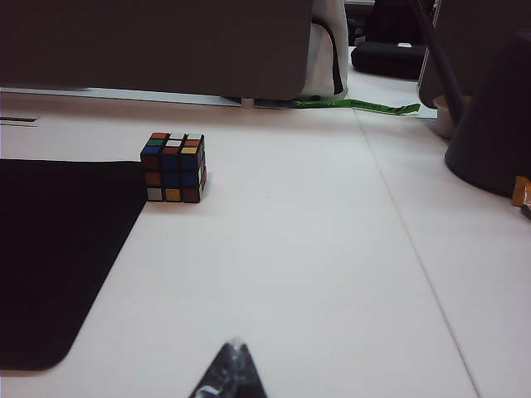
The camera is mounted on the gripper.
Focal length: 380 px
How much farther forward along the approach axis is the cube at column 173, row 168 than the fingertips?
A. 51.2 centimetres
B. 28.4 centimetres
B. 28.4 centimetres
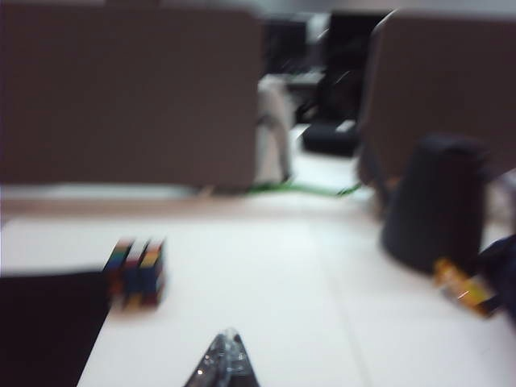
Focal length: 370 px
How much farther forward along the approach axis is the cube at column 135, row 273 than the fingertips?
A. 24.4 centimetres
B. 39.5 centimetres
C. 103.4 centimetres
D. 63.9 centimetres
A. 24.4 centimetres
